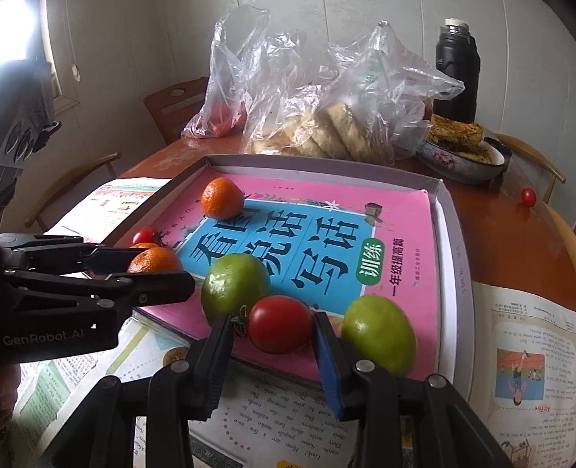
For this photo, is the spot at pixel 269,287 or the spot at pixel 362,145 closer to the camera? Answer: The spot at pixel 269,287
Depth check: is the spot at pixel 179,226 in front of the spot at pixel 150,150 from the camera's point of view? Reply YES or NO. Answer: YES
Is the separation between the spot at pixel 186,185 and the camera under 20 in? Reply YES or NO. Answer: YES
Distance of the spot at pixel 436,264 from the lens in inches? A rough figure will do. Answer: 7 in
How much distance lies between the spot at pixel 269,287 and the spot at pixel 186,185, point to point in inches? A rough figure will do. Answer: 8 in
So how far is the spot at pixel 362,145 from the spot at pixel 150,150 in inches? A rough figure will do. Answer: 47 in
